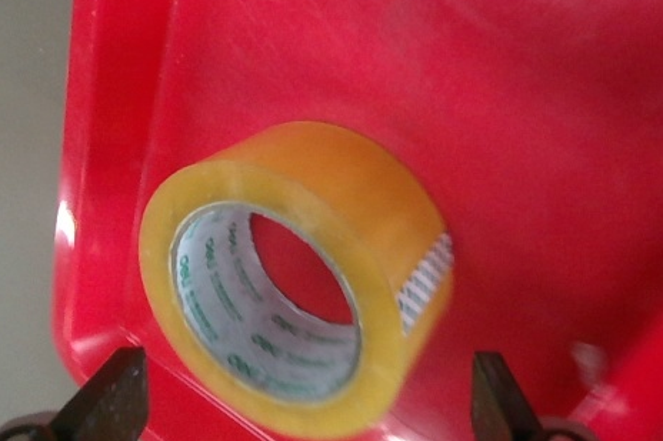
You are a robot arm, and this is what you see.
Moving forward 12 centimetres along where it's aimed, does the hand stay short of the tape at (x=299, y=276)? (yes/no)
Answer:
no
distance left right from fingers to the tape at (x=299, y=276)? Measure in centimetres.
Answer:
Close to 1.2 centimetres to the left.
